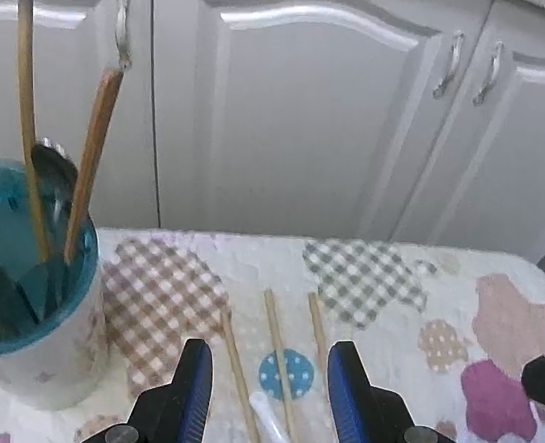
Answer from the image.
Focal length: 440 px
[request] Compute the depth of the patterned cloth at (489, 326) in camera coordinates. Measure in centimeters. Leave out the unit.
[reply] 37.0
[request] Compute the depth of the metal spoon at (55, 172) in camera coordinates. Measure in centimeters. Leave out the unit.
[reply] 22.9
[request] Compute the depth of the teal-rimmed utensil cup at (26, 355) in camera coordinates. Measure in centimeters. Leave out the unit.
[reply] 19.3
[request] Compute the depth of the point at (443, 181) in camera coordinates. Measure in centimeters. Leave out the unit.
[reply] 75.8
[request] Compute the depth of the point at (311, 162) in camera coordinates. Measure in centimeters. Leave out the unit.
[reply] 71.1
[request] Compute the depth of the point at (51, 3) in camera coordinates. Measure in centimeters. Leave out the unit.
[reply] 47.5
